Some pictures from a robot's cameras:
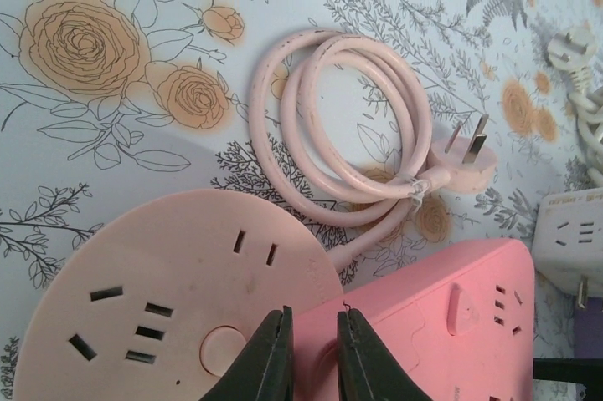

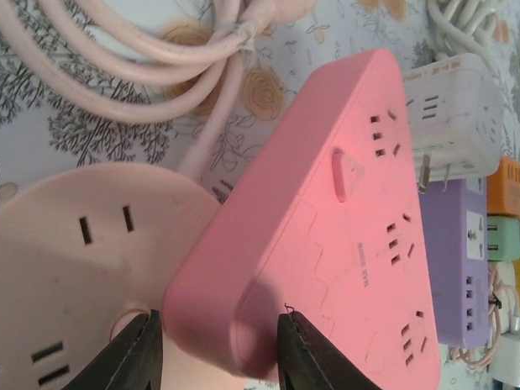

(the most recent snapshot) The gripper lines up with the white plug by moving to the right.
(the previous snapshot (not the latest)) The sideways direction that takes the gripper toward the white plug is right.
